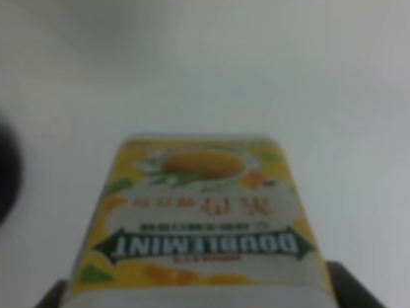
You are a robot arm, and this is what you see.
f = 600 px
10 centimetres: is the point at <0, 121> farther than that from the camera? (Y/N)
Y.
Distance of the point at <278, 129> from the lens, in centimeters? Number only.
27.0
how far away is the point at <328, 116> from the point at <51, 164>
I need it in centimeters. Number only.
12.8
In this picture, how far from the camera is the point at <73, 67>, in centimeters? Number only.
27.0
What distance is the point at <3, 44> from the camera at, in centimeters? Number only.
27.0
